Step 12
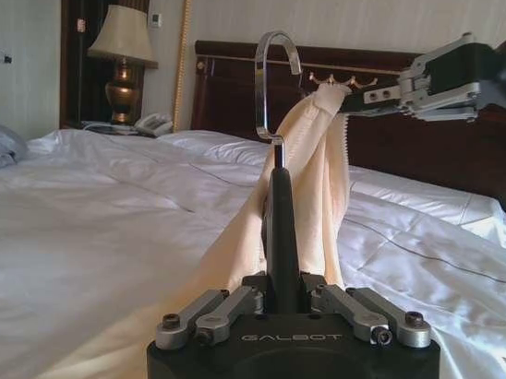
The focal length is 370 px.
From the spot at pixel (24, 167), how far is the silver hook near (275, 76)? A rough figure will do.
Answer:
1.3 m.
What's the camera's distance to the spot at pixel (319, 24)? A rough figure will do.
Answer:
1.8 m.
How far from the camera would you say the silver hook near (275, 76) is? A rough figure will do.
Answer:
2.0 m.
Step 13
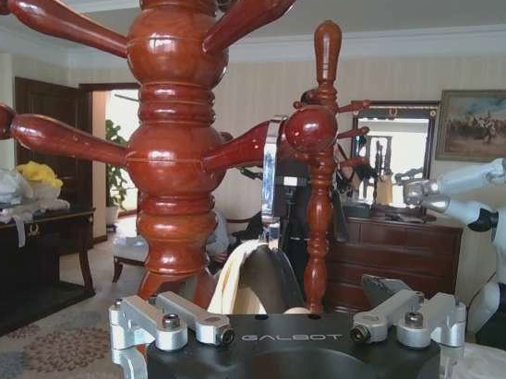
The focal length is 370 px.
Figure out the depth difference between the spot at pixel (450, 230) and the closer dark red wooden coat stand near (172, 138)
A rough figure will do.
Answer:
2.5 m.
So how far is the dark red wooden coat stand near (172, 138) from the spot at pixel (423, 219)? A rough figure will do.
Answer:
3.1 m.
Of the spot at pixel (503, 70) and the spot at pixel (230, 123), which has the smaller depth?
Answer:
The spot at pixel (503, 70).
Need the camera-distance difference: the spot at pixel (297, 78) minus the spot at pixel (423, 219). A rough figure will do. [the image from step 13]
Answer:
0.6 m.
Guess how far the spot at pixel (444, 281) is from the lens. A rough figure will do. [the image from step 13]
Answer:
2.8 m.
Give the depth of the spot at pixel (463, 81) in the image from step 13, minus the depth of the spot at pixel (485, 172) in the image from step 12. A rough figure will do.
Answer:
1.6 m.
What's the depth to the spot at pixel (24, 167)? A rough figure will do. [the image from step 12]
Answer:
1.1 m.
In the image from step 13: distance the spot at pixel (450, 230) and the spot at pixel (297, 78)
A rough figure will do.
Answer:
2.0 m.
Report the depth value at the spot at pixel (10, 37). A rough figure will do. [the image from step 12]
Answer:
3.0 m.
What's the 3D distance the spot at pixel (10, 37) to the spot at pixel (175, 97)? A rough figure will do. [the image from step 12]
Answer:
1.6 m.
